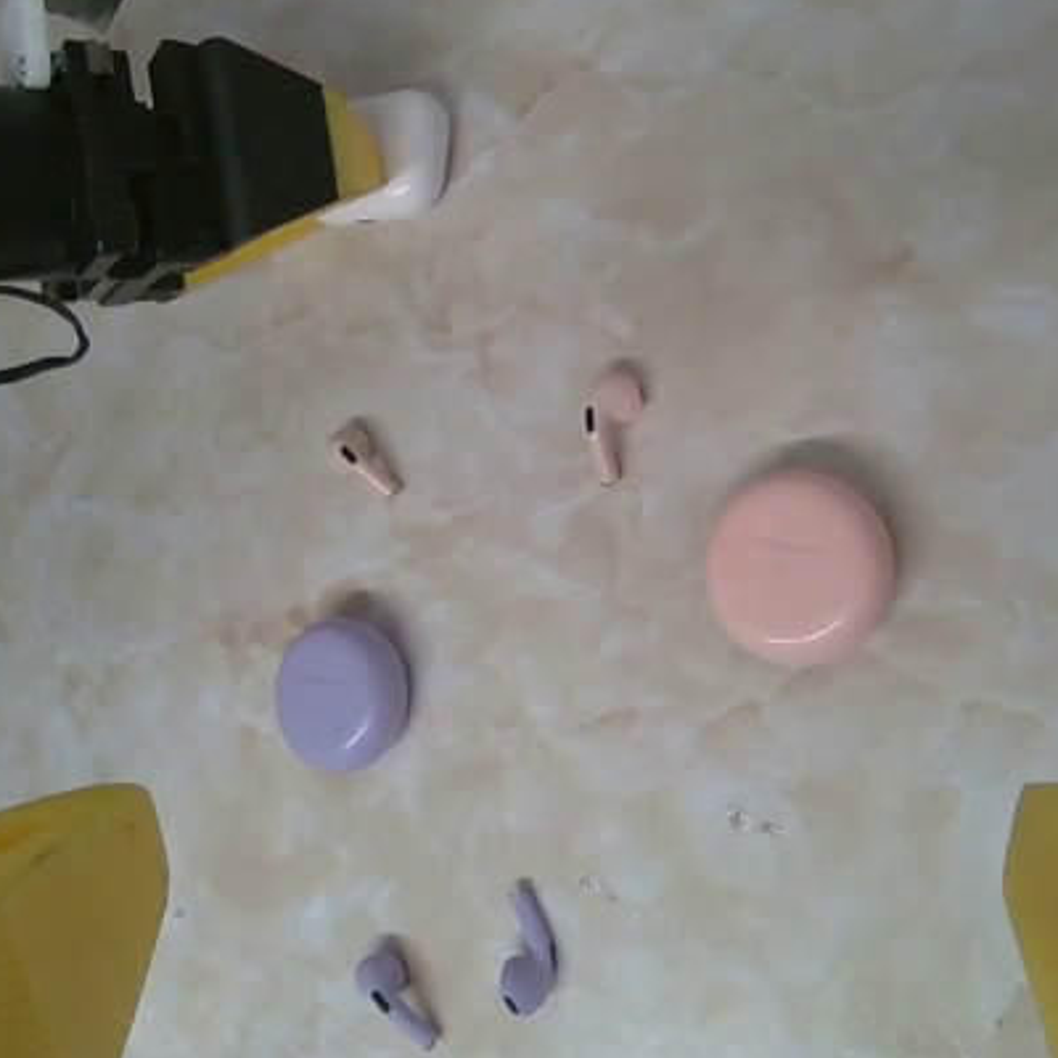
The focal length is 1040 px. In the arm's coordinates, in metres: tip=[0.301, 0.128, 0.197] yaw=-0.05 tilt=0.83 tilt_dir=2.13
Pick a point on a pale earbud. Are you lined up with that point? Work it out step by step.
Pale earbud: at (353, 450)
Going straight down, the gripper lands at: (994, 717)
Gap right in the picture ≈ -0.196 m
Gap up in the picture ≈ 0.082 m
Picture right, in the arm's axes = (cos(yaw), sin(yaw)) = (cos(-0.05), sin(-0.05)) = (0.999, -0.050)
Picture up, in the arm's axes = (-sin(yaw), cos(yaw)) = (0.050, 0.999)
Move = gap right × picture right + gap up × picture up = -0.196 × (0.999, -0.050) + 0.082 × (0.050, 0.999) = (-0.192, 0.092) m
Goal = tip + move = (0.301, 0.128) + (-0.192, 0.092) = (0.109, 0.220) m
Length of the move = √((-0.192)² + 0.092²) = 0.213 m
Lined up (within 0.02 m)? 0.213 ≥ 0.02, so no
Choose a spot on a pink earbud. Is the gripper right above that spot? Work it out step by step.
Pink earbud: at (617, 398)
Going straight down, the gripper lands at: (994, 717)
Gap right in the picture ≈ -0.098 m
Gap up in the picture ≈ 0.089 m
Picture right, in the arm's axes = (cos(yaw), sin(yaw)) = (cos(-0.05), sin(-0.05)) = (0.999, -0.050)
Picture up, in the arm's axes = (-sin(yaw), cos(yaw)) = (0.050, 0.999)
Move = gap right × picture right + gap up × picture up = -0.098 × (0.999, -0.050) + 0.089 × (0.050, 0.999) = (-0.093, 0.094) m
Goal = tip + move = (0.301, 0.128) + (-0.093, 0.094) = (0.208, 0.222) m
Length of the move = √((-0.093)² + 0.094²) = 0.132 m
Lined up (within 0.02 m)? 0.132 ≥ 0.02, so no
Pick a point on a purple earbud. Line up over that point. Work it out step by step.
Purple earbud: at (530, 972)
Going straight down, the gripper lands at: (994, 717)
Gap right in the picture ≈ -0.129 m
Gap up in the picture ≈ -0.075 m
Picture right, in the arm's axes = (cos(yaw), sin(yaw)) = (cos(-0.05), sin(-0.05)) = (0.999, -0.050)
Picture up, in the arm's axes = (-sin(yaw), cos(yaw)) = (0.050, 0.999)
Move = gap right × picture right + gap up × picture up = -0.129 × (0.999, -0.050) + (-0.075) × (0.050, 0.999) = (-0.133, -0.068) m
Goal = tip + move = (0.301, 0.128) + (-0.133, -0.068) = (0.168, 0.060) m
Length of the move = √((-0.133)² + (-0.068)²) = 0.149 m
Lined up already (within 0.02 m)? 0.149 ≥ 0.02, so no
